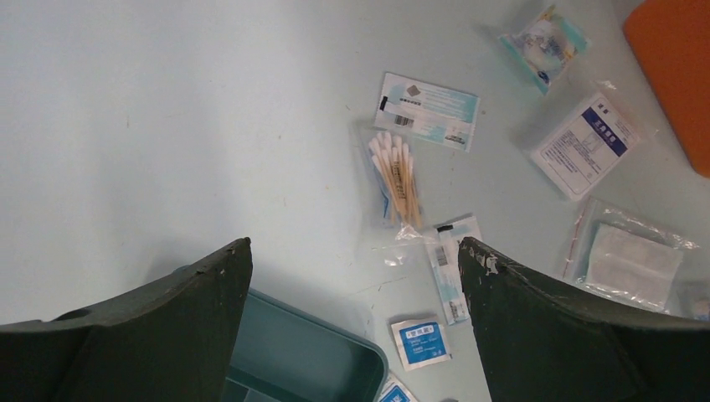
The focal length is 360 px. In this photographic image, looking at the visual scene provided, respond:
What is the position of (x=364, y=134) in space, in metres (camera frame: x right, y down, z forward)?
(0.007, -0.069, 0.372)

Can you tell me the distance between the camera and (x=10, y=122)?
1.154 ft

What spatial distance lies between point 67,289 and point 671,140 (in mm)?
643

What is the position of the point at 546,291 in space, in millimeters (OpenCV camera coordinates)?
(47, 22, 89)

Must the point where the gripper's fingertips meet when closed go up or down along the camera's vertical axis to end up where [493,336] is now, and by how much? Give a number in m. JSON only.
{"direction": "down", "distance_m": 0.023}

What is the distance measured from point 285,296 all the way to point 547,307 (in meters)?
0.302

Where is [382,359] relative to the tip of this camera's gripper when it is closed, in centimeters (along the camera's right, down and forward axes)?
(2.4, 12.3, 17.3)

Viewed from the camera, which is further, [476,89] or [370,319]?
[476,89]

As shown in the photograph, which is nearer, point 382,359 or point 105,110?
point 382,359

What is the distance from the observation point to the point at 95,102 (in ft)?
1.176

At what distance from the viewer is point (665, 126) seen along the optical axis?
394 millimetres

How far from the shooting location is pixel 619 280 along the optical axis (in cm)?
37.3

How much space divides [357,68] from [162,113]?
0.669 ft

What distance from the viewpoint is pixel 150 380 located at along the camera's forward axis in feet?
0.252

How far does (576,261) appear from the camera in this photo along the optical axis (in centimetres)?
37.3

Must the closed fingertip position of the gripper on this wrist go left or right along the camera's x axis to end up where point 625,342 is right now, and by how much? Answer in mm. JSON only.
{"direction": "right", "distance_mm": 44}

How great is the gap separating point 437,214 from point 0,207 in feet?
1.397

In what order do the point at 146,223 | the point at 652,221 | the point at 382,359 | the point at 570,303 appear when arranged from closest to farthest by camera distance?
the point at 570,303
the point at 382,359
the point at 146,223
the point at 652,221

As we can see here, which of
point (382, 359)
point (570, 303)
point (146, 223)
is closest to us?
point (570, 303)

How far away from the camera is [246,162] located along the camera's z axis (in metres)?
0.362

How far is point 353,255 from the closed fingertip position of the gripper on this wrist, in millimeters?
213

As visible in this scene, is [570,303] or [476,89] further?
[476,89]

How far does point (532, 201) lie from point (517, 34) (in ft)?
0.590

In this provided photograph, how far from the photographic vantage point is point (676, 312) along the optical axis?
374 mm

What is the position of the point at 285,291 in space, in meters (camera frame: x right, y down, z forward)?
(-0.070, 0.087, 0.352)

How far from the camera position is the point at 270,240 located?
0.356 m

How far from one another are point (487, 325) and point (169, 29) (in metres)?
0.410
